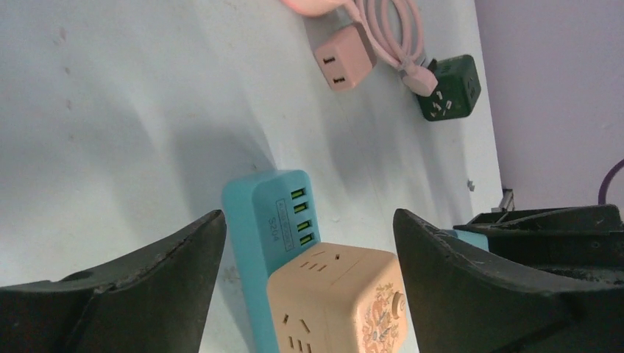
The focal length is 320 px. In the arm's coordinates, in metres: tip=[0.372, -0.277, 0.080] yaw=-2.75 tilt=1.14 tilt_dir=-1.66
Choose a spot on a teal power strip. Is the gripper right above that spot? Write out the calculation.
Teal power strip: at (267, 198)
Going straight down, the gripper lands at: (257, 211)
Gap right in the image ~ 0.007 m
Gap up in the image ~ 0.007 m
Image right, in the arm's axes = (cos(yaw), sin(yaw)) = (cos(-2.75), sin(-2.75)) = (-0.924, -0.382)
Image up, in the arm's axes = (-sin(yaw), cos(yaw)) = (0.382, -0.924)
Move = gap right * image right + gap up * image up = 0.007 * (-0.924, -0.382) + 0.007 * (0.382, -0.924) = (-0.004, -0.009) m
Target = tip + move = (0.372, -0.277) + (-0.004, -0.009) = (0.368, -0.286) m
Distance to move = sqrt((-0.004)**2 + (-0.009)**2) = 0.010 m
Lined up (within 0.02 m)? 0.010 < 0.02, so yes
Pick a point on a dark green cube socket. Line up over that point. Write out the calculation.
Dark green cube socket: at (449, 104)
Going straight down, the gripper lands at: (257, 211)
Gap right in the image ~ 0.265 m
Gap up in the image ~ 0.113 m
Image right, in the arm's axes = (cos(yaw), sin(yaw)) = (cos(-2.75), sin(-2.75)) = (-0.924, -0.382)
Image up, in the arm's axes = (-sin(yaw), cos(yaw)) = (0.382, -0.924)
Move = gap right * image right + gap up * image up = 0.265 * (-0.924, -0.382) + 0.113 * (0.382, -0.924) = (-0.202, -0.206) m
Target = tip + move = (0.372, -0.277) + (-0.202, -0.206) = (0.170, -0.483) m
Distance to move = sqrt((-0.202)**2 + (-0.206)**2) = 0.289 m
Already lined up (within 0.02 m)? 0.289 >= 0.02, so no
